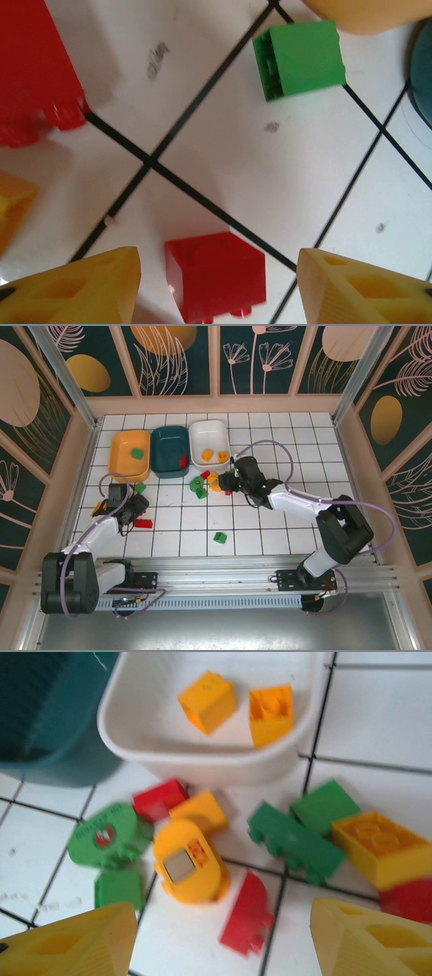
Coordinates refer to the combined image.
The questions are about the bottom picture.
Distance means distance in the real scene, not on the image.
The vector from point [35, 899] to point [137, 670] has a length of 8.9 in.
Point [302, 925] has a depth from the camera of 7.1 in.
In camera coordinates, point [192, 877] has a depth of 7.0 in.
